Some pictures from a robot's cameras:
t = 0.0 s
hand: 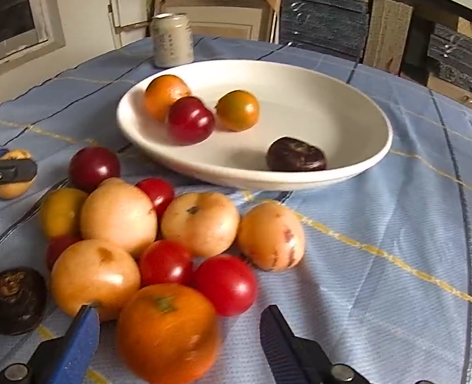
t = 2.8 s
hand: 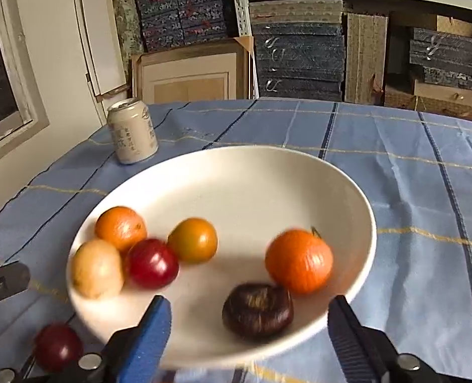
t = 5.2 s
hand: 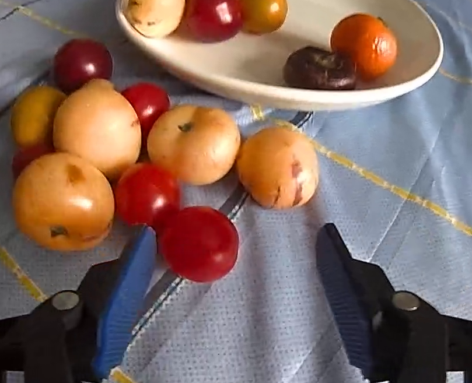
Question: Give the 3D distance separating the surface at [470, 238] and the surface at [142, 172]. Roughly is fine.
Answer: ~17 cm

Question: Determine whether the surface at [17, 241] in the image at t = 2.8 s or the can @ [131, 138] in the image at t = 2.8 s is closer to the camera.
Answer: the surface at [17, 241] in the image at t = 2.8 s

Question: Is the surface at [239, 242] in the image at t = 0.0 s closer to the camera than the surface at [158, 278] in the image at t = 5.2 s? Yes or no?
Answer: no

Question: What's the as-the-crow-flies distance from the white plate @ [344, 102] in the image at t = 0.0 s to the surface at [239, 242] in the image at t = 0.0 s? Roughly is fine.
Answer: ~23 cm

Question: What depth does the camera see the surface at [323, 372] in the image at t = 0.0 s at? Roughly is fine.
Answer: ~7 cm

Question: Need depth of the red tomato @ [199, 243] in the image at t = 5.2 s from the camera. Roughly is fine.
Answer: ~13 cm

